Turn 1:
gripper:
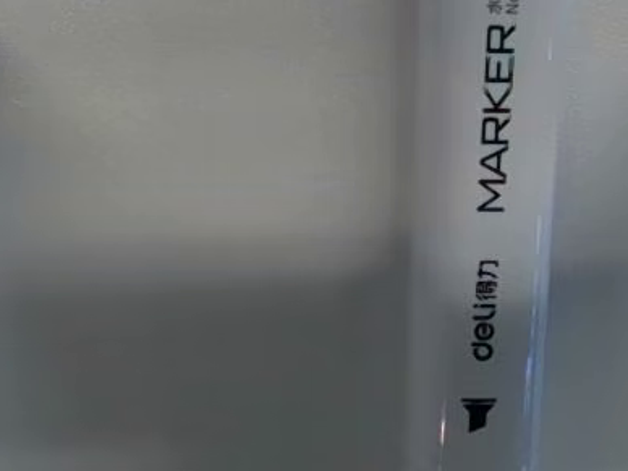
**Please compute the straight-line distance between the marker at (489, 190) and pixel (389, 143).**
The distance is about 16 millimetres.

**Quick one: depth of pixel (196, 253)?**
Maybe 129 millimetres.

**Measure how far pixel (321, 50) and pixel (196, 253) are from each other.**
Roughly 29 millimetres in a straight line.

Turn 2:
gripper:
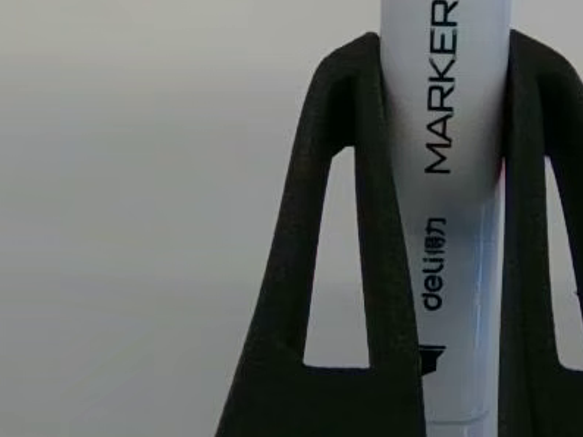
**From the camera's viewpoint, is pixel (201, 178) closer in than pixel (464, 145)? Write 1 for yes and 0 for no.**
0

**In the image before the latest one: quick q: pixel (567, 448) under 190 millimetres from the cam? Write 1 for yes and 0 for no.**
1

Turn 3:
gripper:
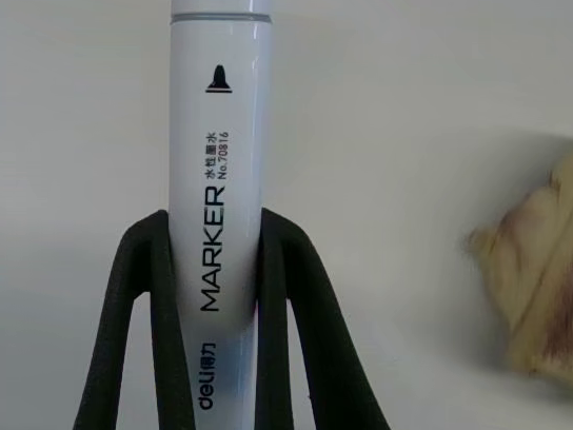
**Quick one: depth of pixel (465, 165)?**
About 179 millimetres.

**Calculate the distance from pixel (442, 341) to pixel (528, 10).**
~87 millimetres

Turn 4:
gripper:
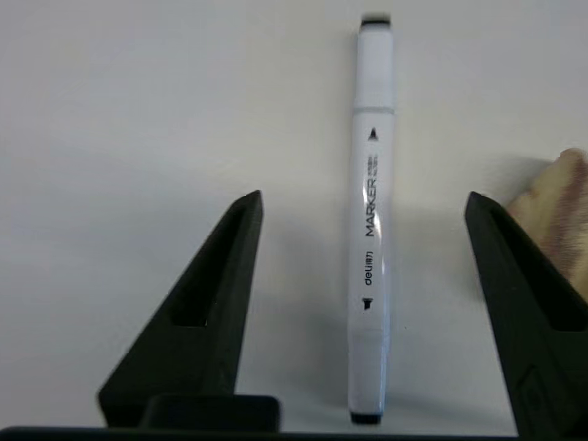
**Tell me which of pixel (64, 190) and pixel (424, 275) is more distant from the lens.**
It's pixel (64, 190).

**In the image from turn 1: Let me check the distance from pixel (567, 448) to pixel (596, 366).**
~12 millimetres

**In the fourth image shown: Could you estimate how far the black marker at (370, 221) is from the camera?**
Roughly 149 millimetres from the viewpoint.

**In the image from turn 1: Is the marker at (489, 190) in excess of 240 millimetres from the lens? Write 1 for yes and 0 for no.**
0

